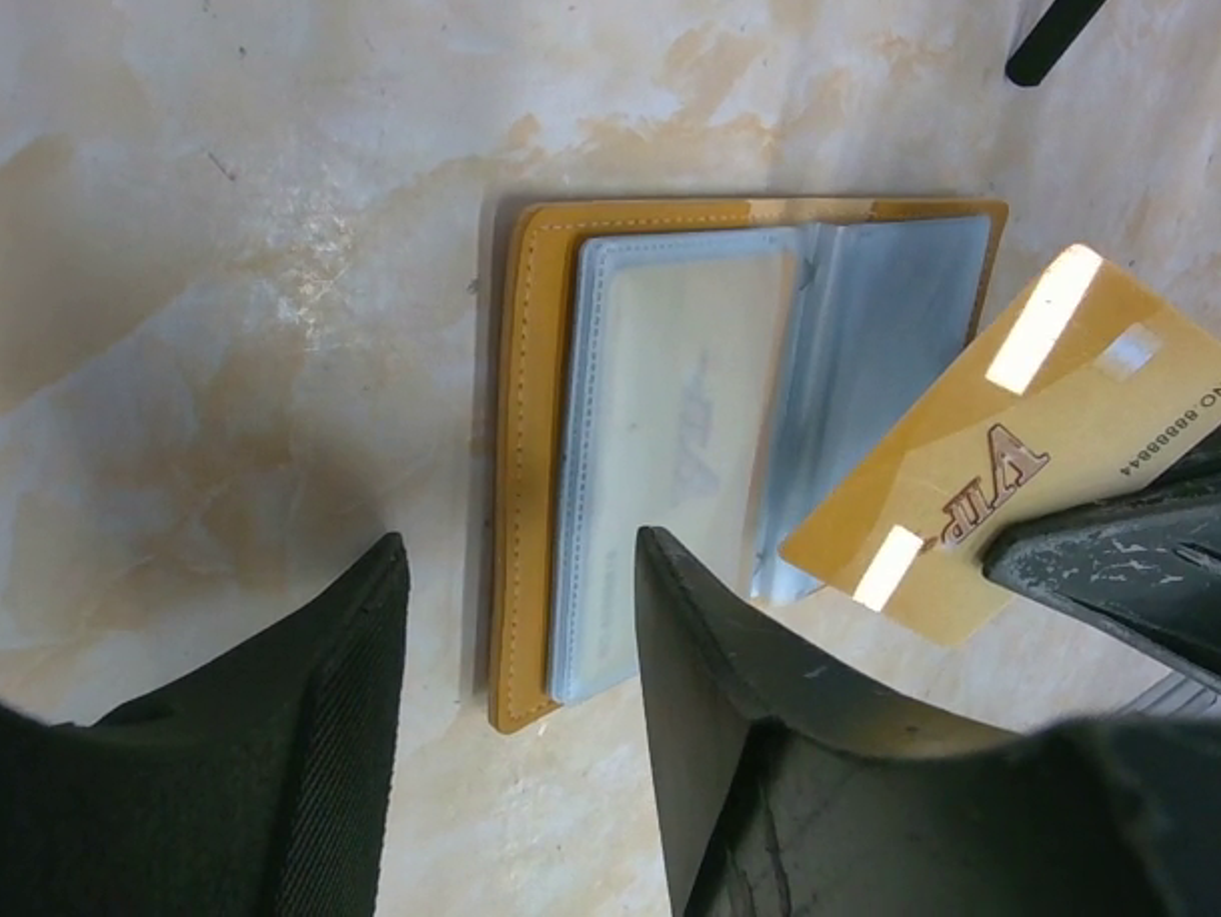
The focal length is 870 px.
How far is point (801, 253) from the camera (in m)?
0.18
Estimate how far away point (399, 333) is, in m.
0.14
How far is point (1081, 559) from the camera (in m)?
0.18
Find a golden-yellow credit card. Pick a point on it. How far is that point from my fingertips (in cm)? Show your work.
Where the fingertips would meet: pixel (526, 549), depth ≈ 14.9 cm
Golden-yellow credit card: pixel (1093, 385), depth ≈ 16.9 cm
Forward = object depth − fingertip depth = 16.9 − 14.9 = 2.0 cm
Right of the fingertips ≈ 11.2 cm
Down from the fingertips ≈ -2.9 cm
Straight-line distance = √(forward² + right² + down²) = √(2.0² + 11.2² + (-2.9)²) = 11.7 cm
